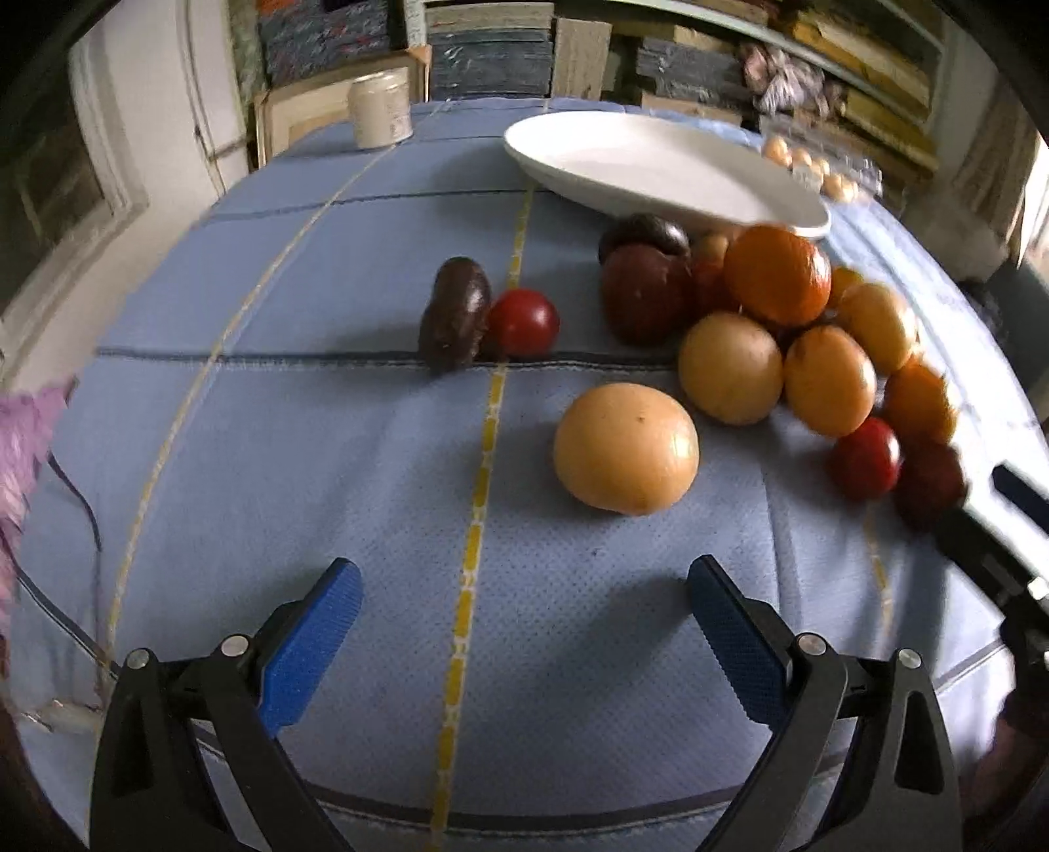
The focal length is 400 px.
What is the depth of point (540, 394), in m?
0.148
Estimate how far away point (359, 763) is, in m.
0.080
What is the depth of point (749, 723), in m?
0.086
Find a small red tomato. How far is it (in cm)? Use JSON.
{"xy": [523, 323], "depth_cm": 14.3}
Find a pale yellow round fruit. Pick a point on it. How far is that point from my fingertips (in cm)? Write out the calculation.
Where the fingertips would meet: pixel (525, 551), depth ≈ 13.1 cm
Pale yellow round fruit: pixel (627, 447), depth ≈ 10.6 cm
Forward = object depth - fingertip depth = 10.6 - 13.1 = -2.5 cm
Right of the fingertips ≈ 2.7 cm
Down from the fingertips ≈ -3.4 cm
Distance = √(forward² + right² + down²) = √((-2.5)² + 2.7² + (-3.4)²) = 5.0 cm
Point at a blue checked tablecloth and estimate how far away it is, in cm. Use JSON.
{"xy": [296, 459], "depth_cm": 13.2}
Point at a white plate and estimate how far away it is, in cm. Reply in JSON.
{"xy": [663, 171], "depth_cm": 26.6}
